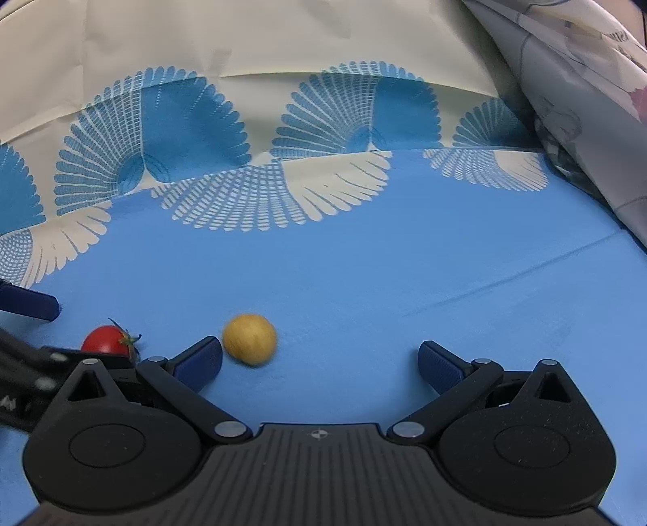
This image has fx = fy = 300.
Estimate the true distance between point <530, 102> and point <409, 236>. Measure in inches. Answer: 19.1 inches
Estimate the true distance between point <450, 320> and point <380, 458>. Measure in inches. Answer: 5.3 inches
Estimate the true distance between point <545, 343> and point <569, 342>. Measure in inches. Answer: 0.9 inches
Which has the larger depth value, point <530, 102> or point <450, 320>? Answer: point <530, 102>
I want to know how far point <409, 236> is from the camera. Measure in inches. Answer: 9.1 inches
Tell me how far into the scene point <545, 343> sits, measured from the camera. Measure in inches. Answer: 5.7 inches
